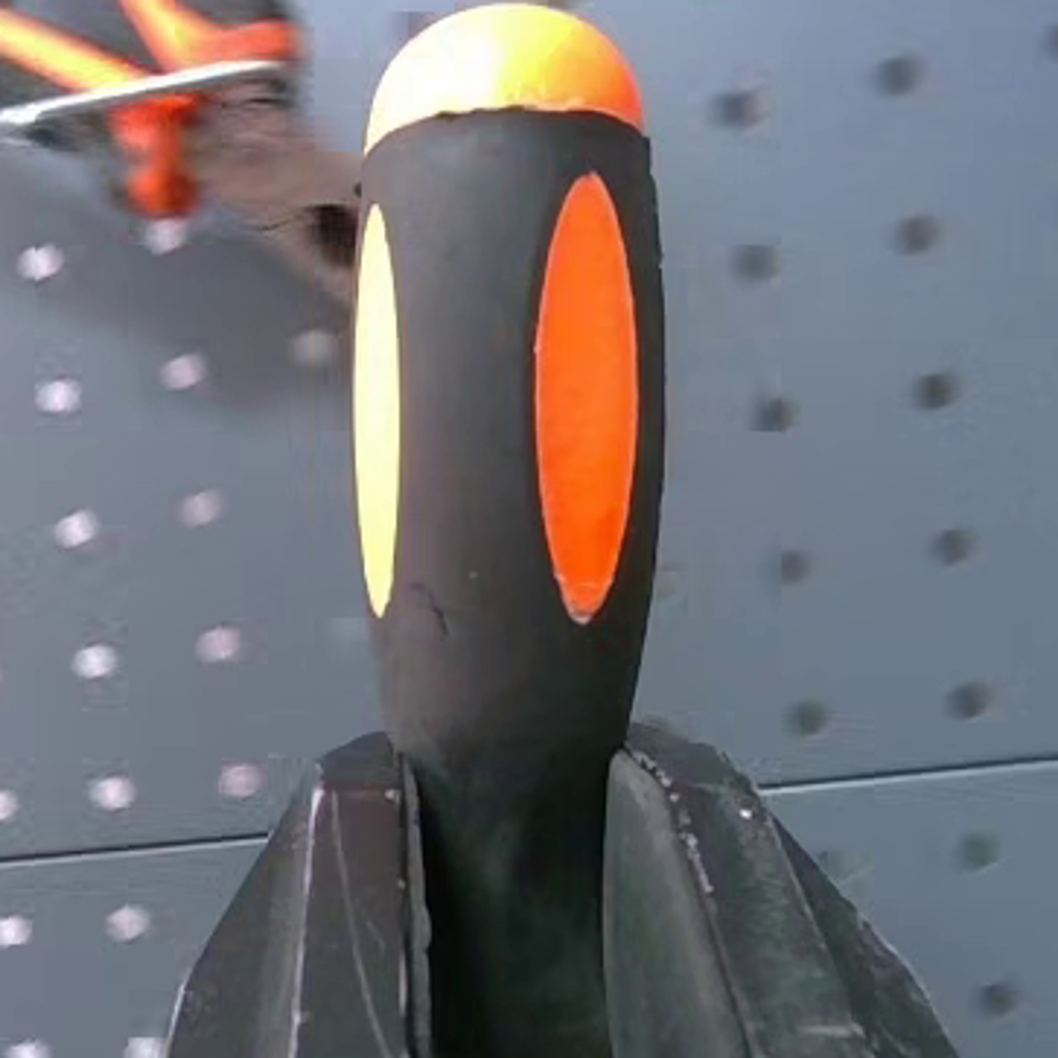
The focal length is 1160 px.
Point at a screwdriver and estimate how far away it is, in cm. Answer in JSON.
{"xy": [505, 523], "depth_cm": 8.3}
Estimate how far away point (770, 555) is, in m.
0.192
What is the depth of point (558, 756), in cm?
8.7
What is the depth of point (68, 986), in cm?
21.3
